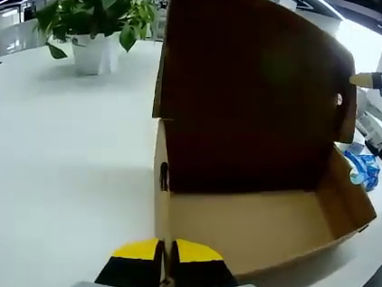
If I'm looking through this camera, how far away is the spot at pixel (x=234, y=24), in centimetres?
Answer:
It's 14 centimetres away.
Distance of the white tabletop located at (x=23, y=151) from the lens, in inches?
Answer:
Depth: 9 inches.
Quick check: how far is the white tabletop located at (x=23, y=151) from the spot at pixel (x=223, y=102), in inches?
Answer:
roughly 12 inches
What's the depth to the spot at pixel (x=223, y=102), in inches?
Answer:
About 7 inches from the camera.
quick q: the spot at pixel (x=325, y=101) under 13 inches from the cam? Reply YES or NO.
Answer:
YES.
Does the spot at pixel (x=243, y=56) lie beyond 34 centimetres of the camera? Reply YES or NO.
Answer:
NO.
